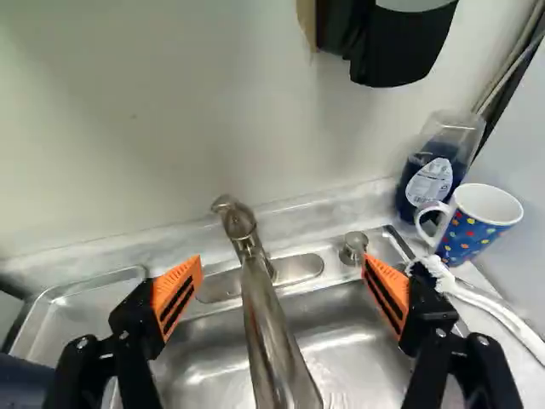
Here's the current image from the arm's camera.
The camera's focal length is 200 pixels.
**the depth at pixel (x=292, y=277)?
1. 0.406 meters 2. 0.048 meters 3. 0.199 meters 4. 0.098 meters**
1

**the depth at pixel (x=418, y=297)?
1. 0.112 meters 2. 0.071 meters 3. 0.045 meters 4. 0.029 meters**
1

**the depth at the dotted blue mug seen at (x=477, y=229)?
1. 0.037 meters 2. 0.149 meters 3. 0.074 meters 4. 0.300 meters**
4

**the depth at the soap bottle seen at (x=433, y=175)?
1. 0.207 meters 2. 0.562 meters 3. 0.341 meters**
3

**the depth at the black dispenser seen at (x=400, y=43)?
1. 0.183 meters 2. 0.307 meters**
1

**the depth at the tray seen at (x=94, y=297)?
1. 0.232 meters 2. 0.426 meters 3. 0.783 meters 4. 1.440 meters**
2

